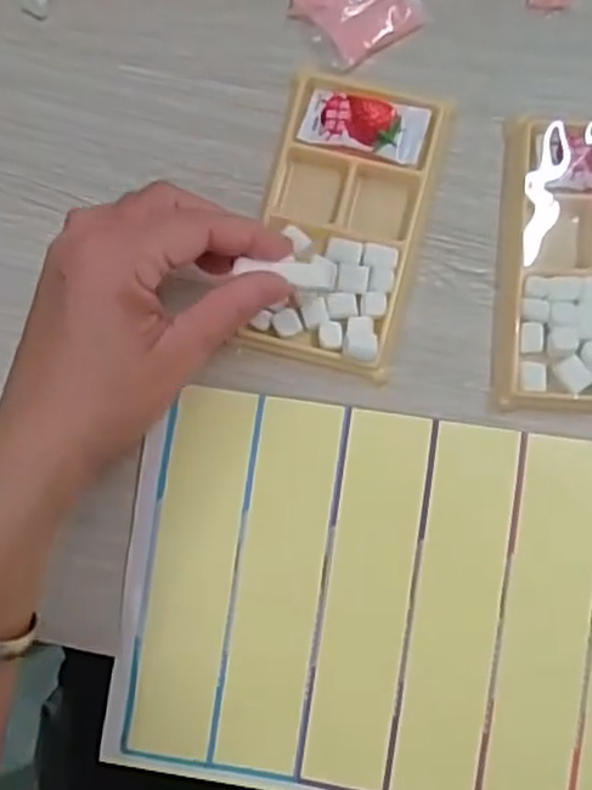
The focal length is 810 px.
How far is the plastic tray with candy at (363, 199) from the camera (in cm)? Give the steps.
Edges: (379, 87), (312, 363)
True size ≈ 13.2 cm
Size in the image = sqrt((379 - 312)^2 + (363 - 87)^2) = 284 px
Depth = focal length * true size / size in the image = 810 * 13.2 / 284 = 37.6 cm
